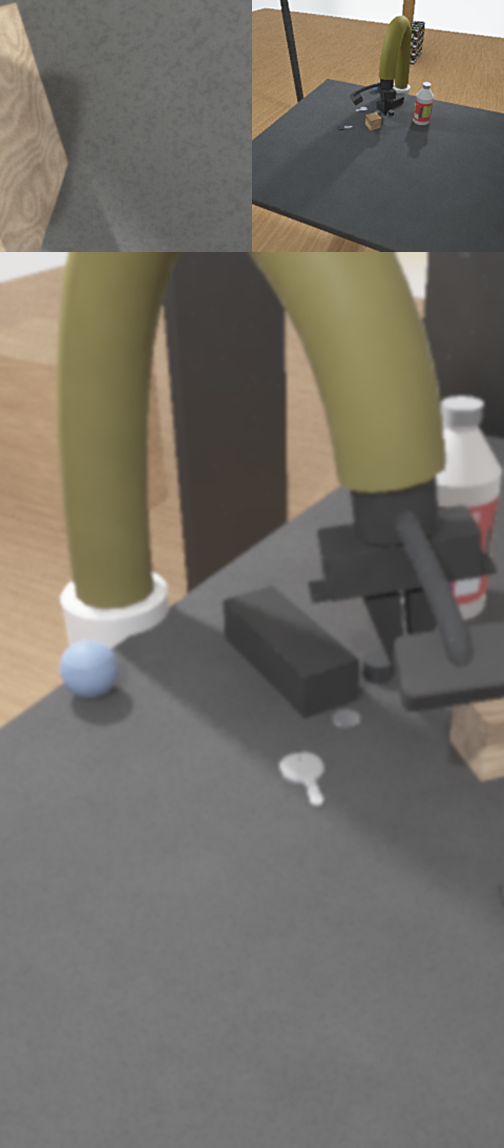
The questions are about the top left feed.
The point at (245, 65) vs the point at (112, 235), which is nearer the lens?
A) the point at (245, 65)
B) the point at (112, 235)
A

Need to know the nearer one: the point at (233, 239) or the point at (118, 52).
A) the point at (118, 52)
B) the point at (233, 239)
A

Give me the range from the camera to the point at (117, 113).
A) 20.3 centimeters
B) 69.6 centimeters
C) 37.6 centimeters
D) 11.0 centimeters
D

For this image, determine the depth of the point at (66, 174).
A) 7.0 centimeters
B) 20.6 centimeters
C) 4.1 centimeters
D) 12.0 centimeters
D

